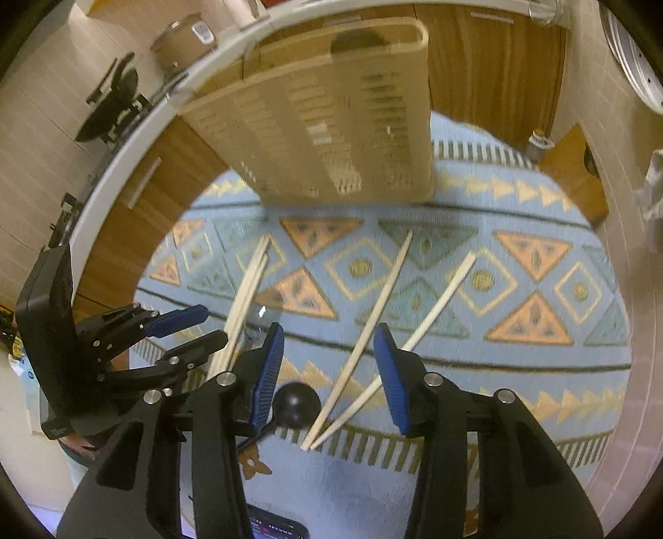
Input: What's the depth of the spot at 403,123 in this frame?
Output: 0.139 metres
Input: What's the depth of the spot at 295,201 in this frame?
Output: 0.251 metres
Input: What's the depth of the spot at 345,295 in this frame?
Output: 0.207 metres
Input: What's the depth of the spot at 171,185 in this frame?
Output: 0.534 metres
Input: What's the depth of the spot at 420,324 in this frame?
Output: 0.179 metres
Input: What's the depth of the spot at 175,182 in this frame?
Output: 0.544 metres
